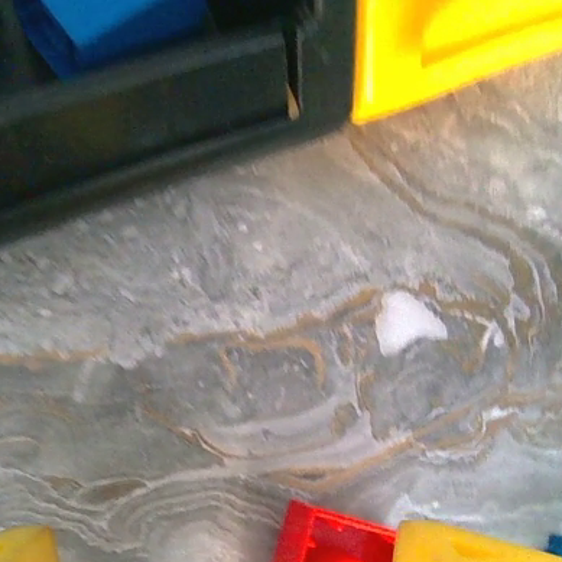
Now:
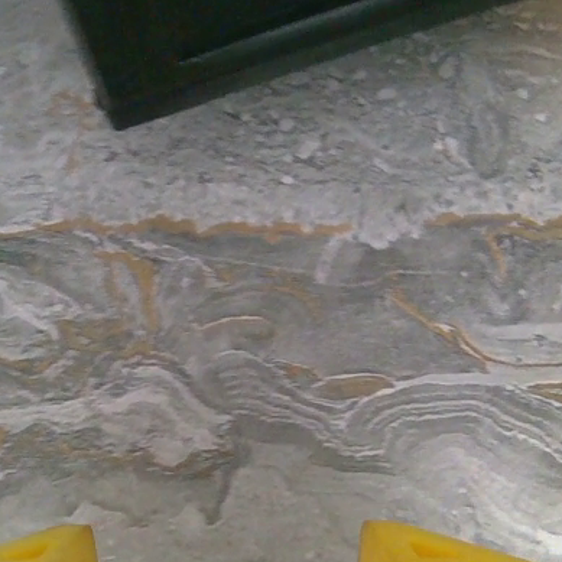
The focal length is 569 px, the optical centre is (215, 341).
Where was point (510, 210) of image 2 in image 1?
[237, 326]
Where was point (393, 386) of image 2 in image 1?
[147, 486]
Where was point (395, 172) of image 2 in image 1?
[139, 300]
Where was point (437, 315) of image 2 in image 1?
[180, 421]
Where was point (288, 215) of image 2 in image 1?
[47, 344]
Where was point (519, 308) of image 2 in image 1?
[248, 409]
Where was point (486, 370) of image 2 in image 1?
[223, 464]
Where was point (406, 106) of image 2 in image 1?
[147, 242]
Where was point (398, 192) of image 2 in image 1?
[142, 318]
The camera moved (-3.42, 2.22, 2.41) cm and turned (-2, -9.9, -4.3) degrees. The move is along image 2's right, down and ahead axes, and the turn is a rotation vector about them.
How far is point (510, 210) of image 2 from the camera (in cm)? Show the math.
Match in image 1: (237, 326)
Lens distortion: small
Corrected for the turn = (237, 326) rotated by (2, 9.9, 4.3) degrees = (339, 311)
Disparity in x = 339 - 510 = -171 px
Pixels from centre = 339 - 215 = 124 px
Depth = (focal length * move right - pixels from centre * move ahead) / disparity = (569 * (-3.42) - 124 * 2.41) / (-171) = (-1945.98 - 298.84) / (-171) = -2244.82 / (-171) = 13.1 cm
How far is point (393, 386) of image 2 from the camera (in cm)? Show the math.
Match in image 1: (147, 486)
Lens distortion: small
Corrected for the turn = (147, 486) rotated by (2, 9.9, 4.3) degrees = (236, 462)
Disparity in x = 236 - 393 = -157 px
Pixels from centre = 236 - 215 = 21 px
Depth = (focal length * move right - pixels from centre * move ahead) / disparity = (569 * (-3.42) - 21 * 2.41) / (-157) = (-1945.98 - 50.61) / (-157) = -1996.59 / (-157) = 12.7 cm
